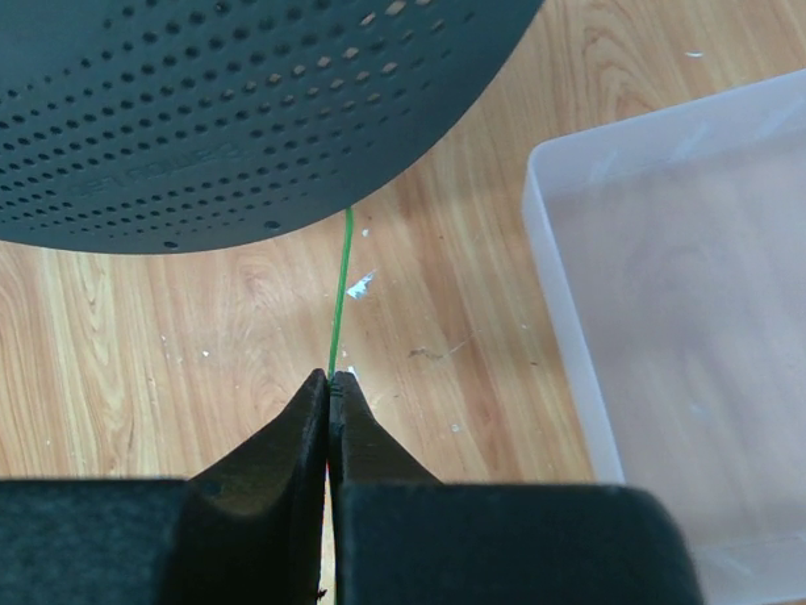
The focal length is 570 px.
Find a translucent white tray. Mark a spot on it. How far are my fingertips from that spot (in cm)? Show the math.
Where the fingertips would meet: at (333, 387), depth ≈ 14.9 cm
Translucent white tray: at (723, 209), depth ≈ 24.9 cm
Ahead = object depth − fingertip depth = 24.9 − 14.9 = 10.0 cm
Right of the fingertips ≈ 16.9 cm
Down from the fingertips ≈ -6.5 cm
Straight-line distance = √(ahead² + right² + down²) = √(10.0² + 16.9² + (-6.5)²) = 20.7 cm
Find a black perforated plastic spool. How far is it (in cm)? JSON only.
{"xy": [134, 125], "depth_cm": 10.7}
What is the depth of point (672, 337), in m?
0.25
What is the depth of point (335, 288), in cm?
28.3
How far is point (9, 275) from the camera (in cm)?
32.6
